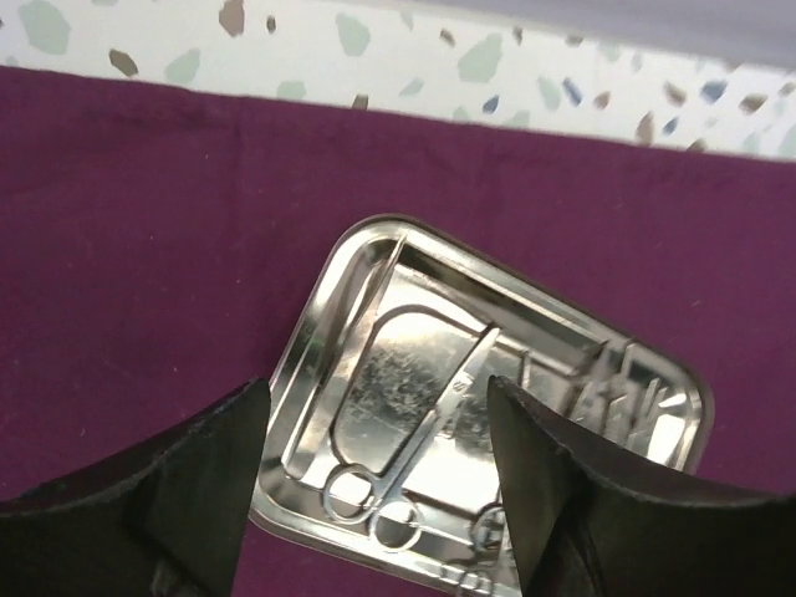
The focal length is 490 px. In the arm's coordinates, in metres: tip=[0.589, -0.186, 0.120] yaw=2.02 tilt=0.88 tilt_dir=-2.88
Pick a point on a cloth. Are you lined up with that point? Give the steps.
Cloth: pixel (172, 218)
Spot straight below the gripper: (342, 355)
Gap right in the image ~ -0.080 m
Gap up in the image ~ 0.064 m
Image right, in the arm's axes = (cos(yaw), sin(yaw)) = (cos(2.02), sin(2.02)) = (-0.434, 0.901)
Image up, in the arm's axes = (-sin(yaw), cos(yaw)) = (-0.901, -0.434)
Move = gap right * image right + gap up * image up = -0.080 * (-0.434, 0.901) + 0.064 * (-0.901, -0.434) = (-0.023, -0.100) m
Target = tip + move = (0.589, -0.186) + (-0.023, -0.100) = (0.566, -0.286) m
Distance to move = sqrt((-0.023)**2 + (-0.100)**2) = 0.103 m
Lined up (within 0.02 m)? 0.103 >= 0.02, so no
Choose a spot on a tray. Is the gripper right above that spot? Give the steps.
Tray: pixel (407, 326)
Spot straight below the gripper: (342, 355)
Gap right in the image ~ 0.032 m
Gap up in the image ~ 0.014 m
Image right, in the arm's axes = (cos(yaw), sin(yaw)) = (cos(2.02), sin(2.02)) = (-0.434, 0.901)
Image up, in the arm's axes = (-sin(yaw), cos(yaw)) = (-0.901, -0.434)
Move = gap right * image right + gap up * image up = 0.032 * (-0.434, 0.901) + 0.014 * (-0.901, -0.434) = (-0.027, 0.023) m
Target = tip + move = (0.589, -0.186) + (-0.027, 0.023) = (0.562, -0.163) m
Distance to move = sqrt((-0.027)**2 + 0.023**2) = 0.035 m
Lined up (within 0.02 m)? 0.035 >= 0.02, so no
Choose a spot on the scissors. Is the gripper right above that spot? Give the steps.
Scissors: pixel (388, 485)
Spot straight below the gripper: (342, 355)
Gap right in the image ~ 0.024 m
Gap up in the image ~ -0.066 m
Image right, in the arm's axes = (cos(yaw), sin(yaw)) = (cos(2.02), sin(2.02)) = (-0.434, 0.901)
Image up, in the arm's axes = (-sin(yaw), cos(yaw)) = (-0.901, -0.434)
Move = gap right * image right + gap up * image up = 0.024 * (-0.434, 0.901) + (-0.066) * (-0.901, -0.434) = (0.049, 0.050) m
Target = tip + move = (0.589, -0.186) + (0.049, 0.050) = (0.638, -0.136) m
Distance to move = sqrt(0.049**2 + 0.050**2) = 0.070 m
Lined up (within 0.02 m)? 0.070 >= 0.02, so no
